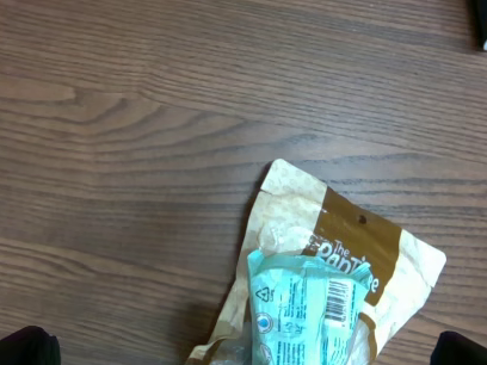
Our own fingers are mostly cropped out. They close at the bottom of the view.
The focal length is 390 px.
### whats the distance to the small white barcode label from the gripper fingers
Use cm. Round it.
16

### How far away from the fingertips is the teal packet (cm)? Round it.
16

